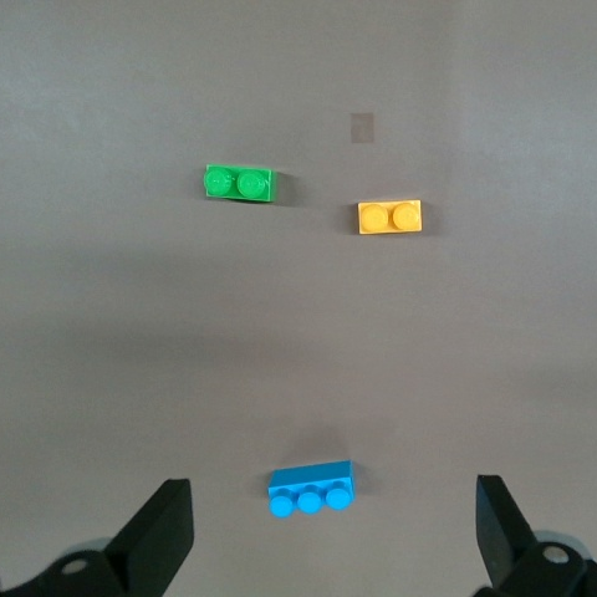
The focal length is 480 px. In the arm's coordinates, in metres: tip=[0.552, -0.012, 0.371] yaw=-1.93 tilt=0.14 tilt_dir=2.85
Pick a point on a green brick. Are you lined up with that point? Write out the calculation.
Green brick: at (240, 183)
Where the gripper would land: (353, 284)
Gap right in the picture: about -0.107 m
Gap up in the picture: about 0.111 m
Picture right, in the arm's axes = (cos(yaw), sin(yaw)) = (cos(-1.93), sin(-1.93)) = (-0.352, -0.936)
Picture up, in the arm's axes = (-sin(yaw), cos(yaw)) = (0.936, -0.352)
Move = gap right * picture right + gap up * picture up = -0.107 * (-0.352, -0.936) + 0.111 * (0.936, -0.352) = (0.142, 0.061) m
Goal = tip + move = (0.552, -0.012) + (0.142, 0.061) = (0.694, 0.049) m
Distance to move = sqrt(0.142^2 + 0.061^2) = 0.155 m
Lined up (within 0.02 m)? 0.155 >= 0.02, so no
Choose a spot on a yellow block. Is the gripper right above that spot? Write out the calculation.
Yellow block: at (378, 217)
Where the gripper would land: (353, 284)
Gap right in the picture: about 0.028 m
Gap up in the picture: about 0.074 m
Picture right, in the arm's axes = (cos(yaw), sin(yaw)) = (cos(-1.93), sin(-1.93)) = (-0.352, -0.936)
Picture up, in the arm's axes = (-sin(yaw), cos(yaw)) = (0.936, -0.352)
Move = gap right * picture right + gap up * picture up = 0.028 * (-0.352, -0.936) + 0.074 * (0.936, -0.352) = (0.059, -0.052) m
Goal = tip + move = (0.552, -0.012) + (0.059, -0.052) = (0.611, -0.064) m
Distance to move = sqrt(0.059^2 + (-0.052)^2) = 0.079 m
Lined up (within 0.02 m)? 0.079 >= 0.02, so no
